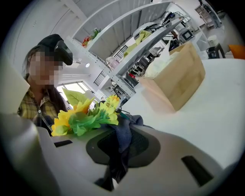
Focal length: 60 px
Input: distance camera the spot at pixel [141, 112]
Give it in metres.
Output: 0.193
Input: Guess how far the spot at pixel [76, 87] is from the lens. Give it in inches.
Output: 186.3
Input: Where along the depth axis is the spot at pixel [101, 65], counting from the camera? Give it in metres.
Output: 0.508
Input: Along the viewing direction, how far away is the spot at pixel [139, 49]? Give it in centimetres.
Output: 44.3
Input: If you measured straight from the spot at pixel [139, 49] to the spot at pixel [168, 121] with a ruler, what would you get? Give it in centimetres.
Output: 60.8
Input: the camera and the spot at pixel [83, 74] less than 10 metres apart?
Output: Yes
